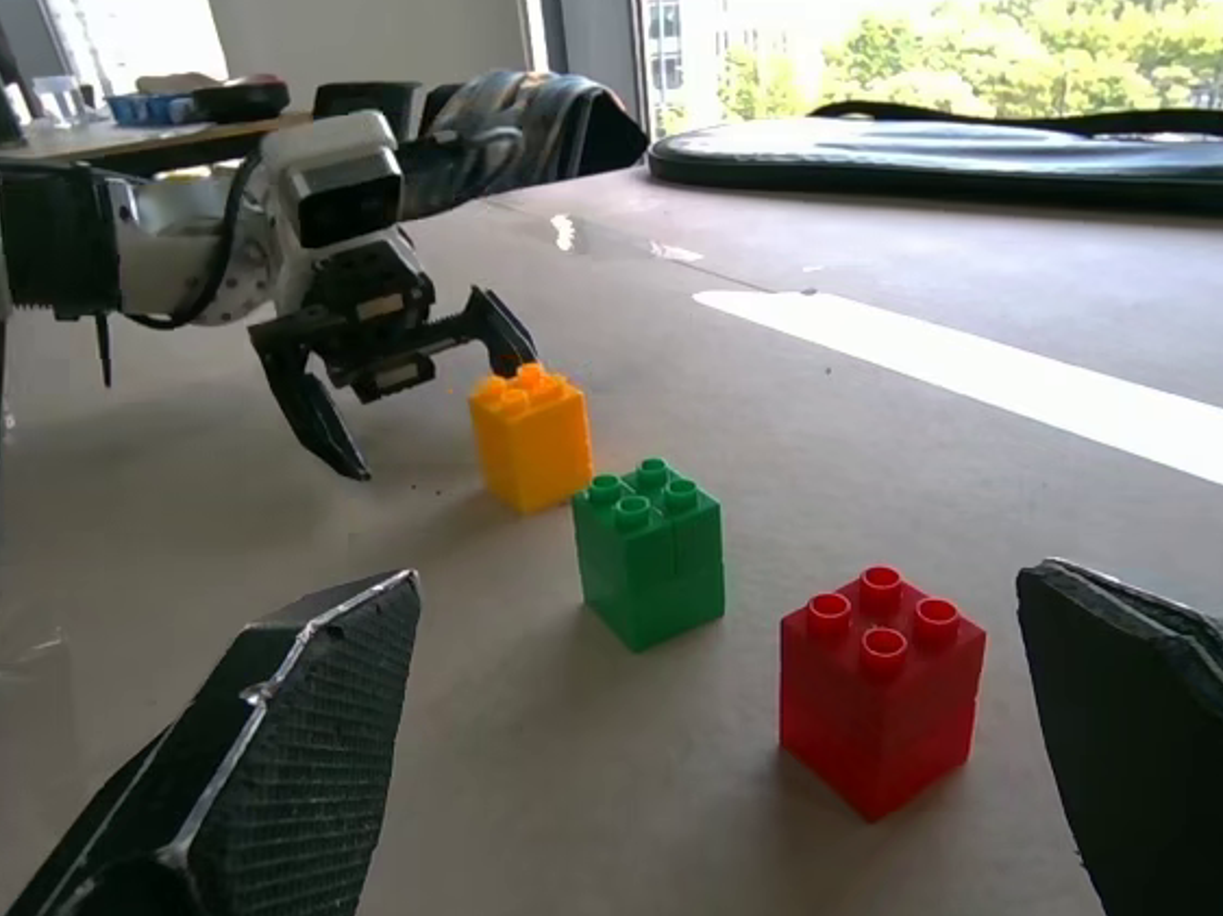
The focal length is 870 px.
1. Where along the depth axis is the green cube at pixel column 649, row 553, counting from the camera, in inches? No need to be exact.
9 in
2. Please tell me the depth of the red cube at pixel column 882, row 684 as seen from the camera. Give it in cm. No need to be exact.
16 cm
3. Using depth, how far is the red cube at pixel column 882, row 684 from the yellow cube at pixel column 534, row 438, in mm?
162 mm
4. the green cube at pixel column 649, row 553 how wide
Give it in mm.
41 mm
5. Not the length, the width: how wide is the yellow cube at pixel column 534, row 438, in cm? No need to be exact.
4 cm
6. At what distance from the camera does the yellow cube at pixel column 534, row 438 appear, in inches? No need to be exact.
11 in
